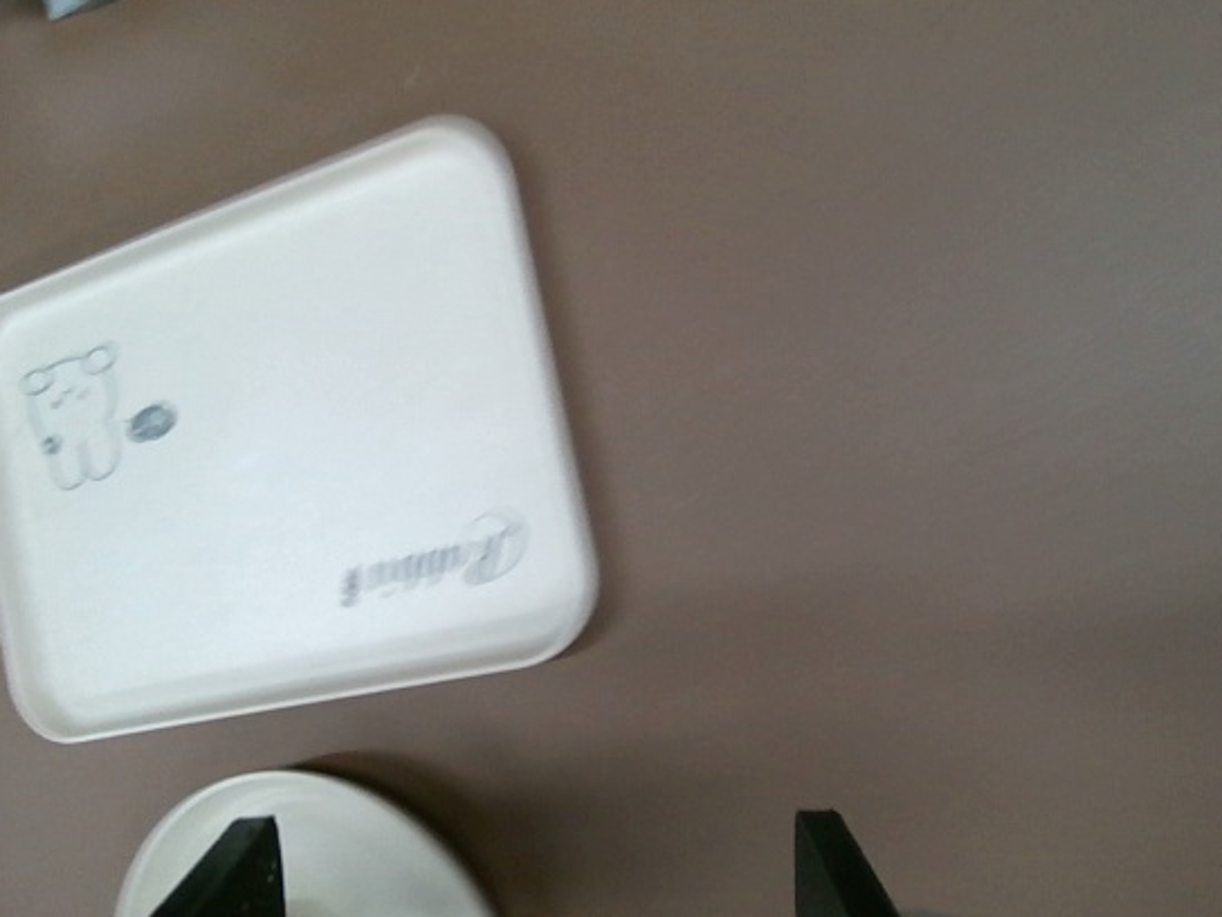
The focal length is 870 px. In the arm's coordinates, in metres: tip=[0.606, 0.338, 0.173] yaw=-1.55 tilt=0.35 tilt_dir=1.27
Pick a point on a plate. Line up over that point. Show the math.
Plate: pixel (400, 913)
Spot straight below the gripper: (713, 668)
Offset right in the image ≈ -0.129 m
Offset up in the image ≈ -0.105 m
Image right, in the arm's axes = (cos(yaw), sin(yaw)) = (cos(-1.55), sin(-1.55)) = (0.021, -1.000)
Image up, in the arm's axes = (-sin(yaw), cos(yaw)) = (1.000, 0.021)
Move = offset right × image right + offset up × image up = -0.129 × (0.021, -1.000) + (-0.105) × (1.000, 0.021) = (-0.108, 0.127) m
New position = tip + move = (0.606, 0.338) + (-0.108, 0.127) = (0.498, 0.465) m
Distance to move = √((-0.108)² + 0.127²) = 0.167 m
Lined up before the move (within 0.02 m)? 0.167 ≥ 0.02, so no
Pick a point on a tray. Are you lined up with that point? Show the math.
Tray: pixel (277, 428)
Spot straight below the gripper: (713, 668)
Offset right in the image ≈ -0.187 m
Offset up in the image ≈ 0.096 m
Image right, in the arm's axes = (cos(yaw), sin(yaw)) = (cos(-1.55), sin(-1.55)) = (0.021, -1.000)
Image up, in the arm's axes = (-sin(yaw), cos(yaw)) = (1.000, 0.021)
Move = offset right × image right + offset up × image up = -0.187 × (0.021, -1.000) + 0.096 × (1.000, 0.021) = (0.092, 0.189) m
New position = tip + move = (0.606, 0.338) + (0.092, 0.189) = (0.698, 0.527) m
Distance to move = √(0.092² + 0.189²) = 0.210 m
Lined up (within 0.02 m)? 0.210 ≥ 0.02, so no
